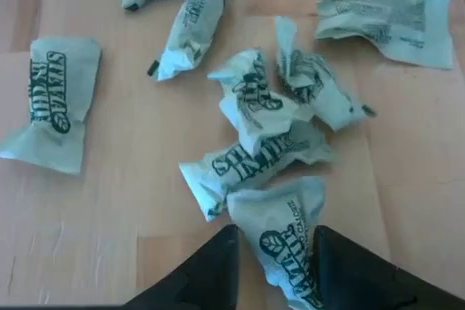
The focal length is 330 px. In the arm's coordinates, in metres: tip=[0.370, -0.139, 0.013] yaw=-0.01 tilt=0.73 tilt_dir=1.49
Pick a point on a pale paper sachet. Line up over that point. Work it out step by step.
Pale paper sachet: at (43, 144)
Where the gripper would land: (277, 239)
Gap right in the image: about -0.080 m
Gap up in the image: about 0.030 m
Image right, in the arm's axes = (cos(yaw), sin(yaw)) = (cos(-0.01), sin(-0.01)) = (1.000, -0.010)
Image up, in the arm's axes = (-sin(yaw), cos(yaw)) = (0.010, 1.000)
Move = gap right * image right + gap up * image up = -0.080 * (1.000, -0.010) + 0.030 * (0.010, 1.000) = (-0.080, 0.031) m
Goal = tip + move = (0.370, -0.139) + (-0.080, 0.031) = (0.290, -0.108) m
Distance to move = sqrt((-0.080)^2 + 0.031^2) = 0.086 m
Lined up to begin with (within 0.02 m)? 0.086 >= 0.02, so no
